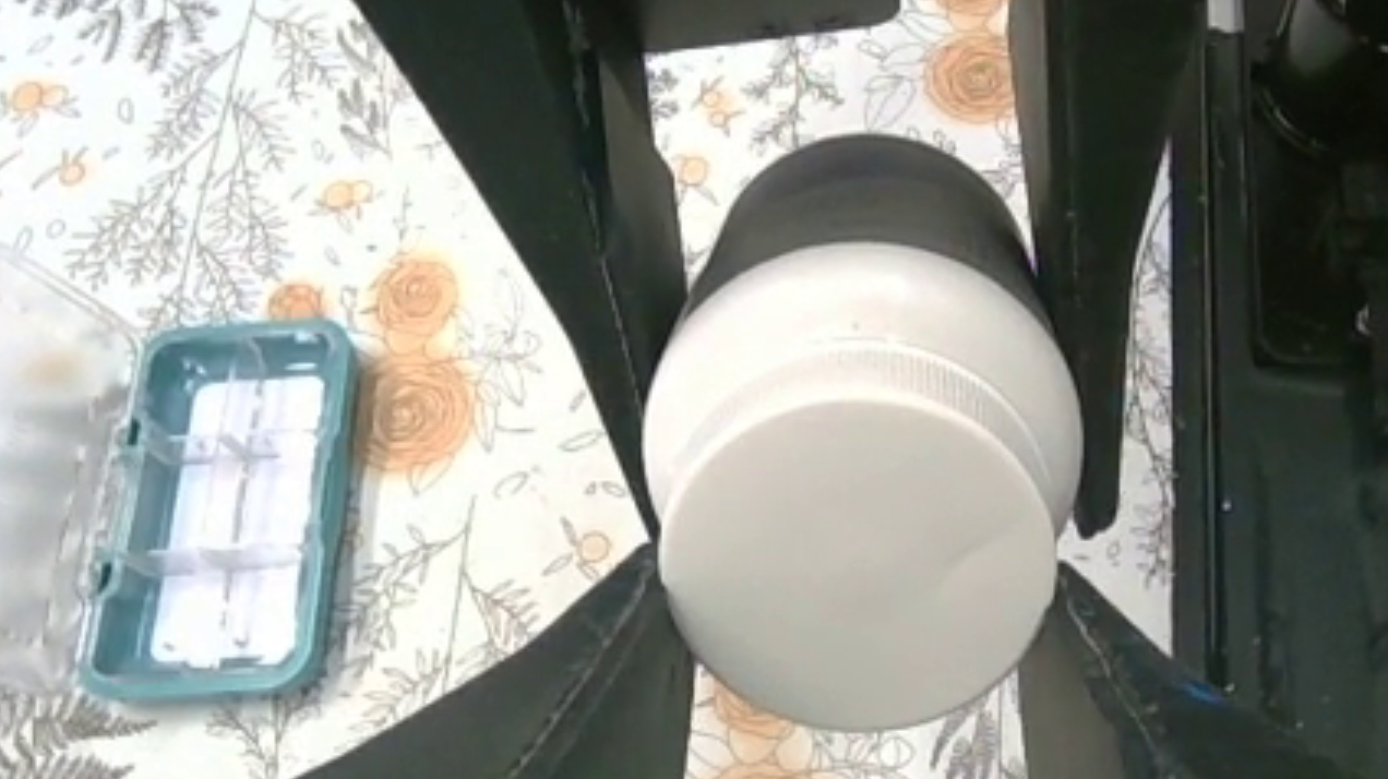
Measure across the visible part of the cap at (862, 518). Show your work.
Physical size ≈ 5.1 cm
Edge pixels: (862, 240), (862, 728)
Size in the image = 728 - 240 = 488 px
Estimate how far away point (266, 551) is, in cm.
37.7
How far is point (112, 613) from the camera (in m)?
0.359
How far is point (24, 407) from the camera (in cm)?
35.4
